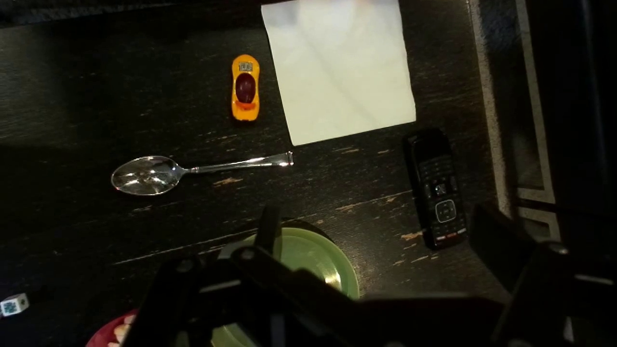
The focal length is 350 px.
- the spot at pixel (x=18, y=131) depth estimate: 374 mm
- camera depth of the spoon @ (x=147, y=175): 388 mm
- the green bowl @ (x=318, y=255) observed depth: 433 mm
- Euclidean distance the green bowl @ (x=318, y=255) to the black remote @ (x=438, y=193): 168 mm
